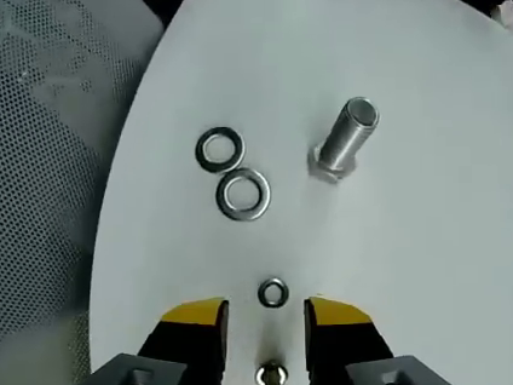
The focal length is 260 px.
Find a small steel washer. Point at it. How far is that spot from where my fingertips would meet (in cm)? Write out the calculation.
Where the fingertips would meet: at (276, 293), depth ~ 12.8 cm
Small steel washer: at (222, 131), depth ~ 18.6 cm
Forward = object depth - fingertip depth = 18.6 - 12.8 = 5.8 cm
Right of the fingertips ~ -3.5 cm
Down from the fingertips ~ -9.7 cm
Straight-line distance = sqrt(forward**2 + right**2 + down**2) = sqrt(5.8**2 + (-3.5)**2 + (-9.7)**2) = 11.8 cm
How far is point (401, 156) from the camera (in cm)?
18.2
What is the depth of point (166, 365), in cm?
6.1
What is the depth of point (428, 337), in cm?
13.9
